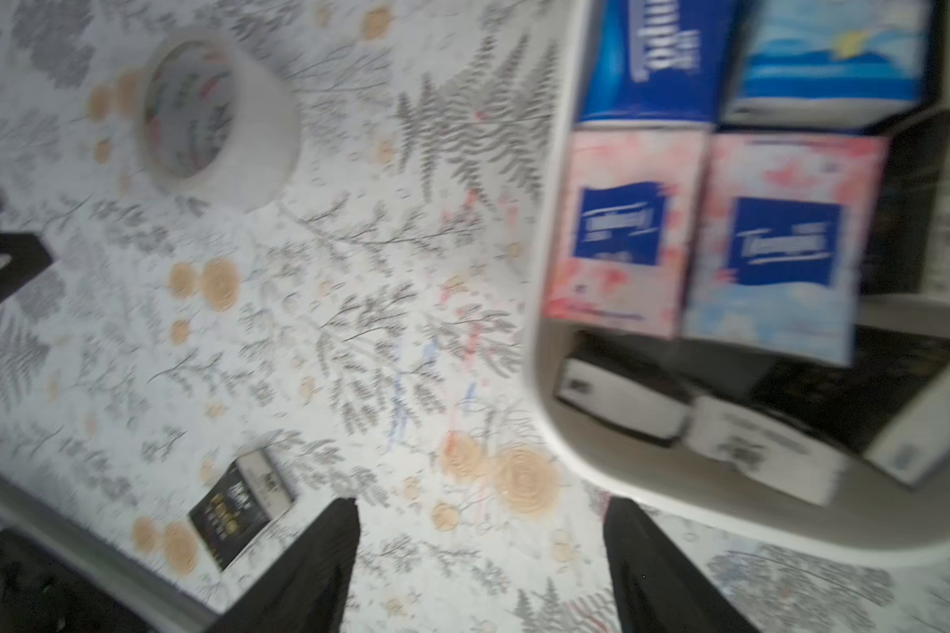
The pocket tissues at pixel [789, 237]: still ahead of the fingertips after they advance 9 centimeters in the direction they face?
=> no
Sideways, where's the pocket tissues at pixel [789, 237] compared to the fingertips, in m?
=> right 0.105 meters
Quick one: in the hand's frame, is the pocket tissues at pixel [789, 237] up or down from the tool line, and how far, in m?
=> up 0.055 meters
